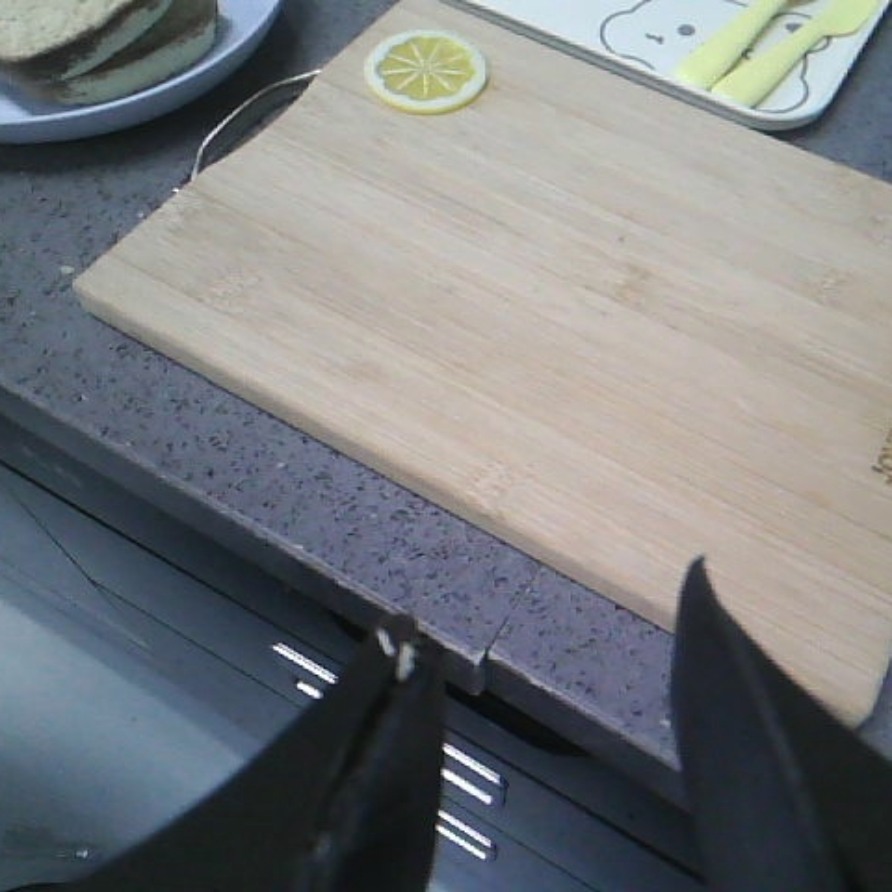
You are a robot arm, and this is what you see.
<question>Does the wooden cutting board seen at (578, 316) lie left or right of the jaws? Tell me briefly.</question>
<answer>Should be right.</answer>
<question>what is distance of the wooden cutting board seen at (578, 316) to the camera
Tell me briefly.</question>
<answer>Looks like 36.7 cm.</answer>
